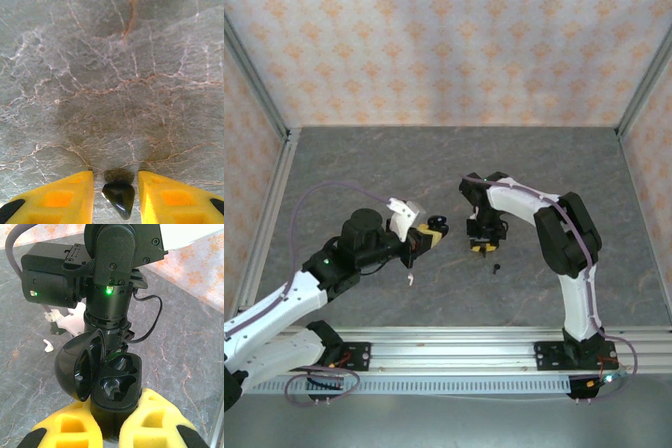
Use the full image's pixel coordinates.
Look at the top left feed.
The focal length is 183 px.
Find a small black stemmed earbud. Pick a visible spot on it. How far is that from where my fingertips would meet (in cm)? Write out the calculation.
Where the fingertips would meet: pixel (116, 179), depth ~ 9.3 cm
Small black stemmed earbud: pixel (119, 196), depth ~ 8.9 cm
Forward = object depth - fingertip depth = 8.9 - 9.3 = -0.4 cm
Right of the fingertips ~ 0.1 cm
Down from the fingertips ~ 0.7 cm
Total distance = sqrt(forward**2 + right**2 + down**2) = sqrt((-0.4)**2 + 0.1**2 + 0.7**2) = 0.8 cm
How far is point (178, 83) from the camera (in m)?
0.061
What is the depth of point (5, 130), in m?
0.078
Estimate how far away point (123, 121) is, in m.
0.072
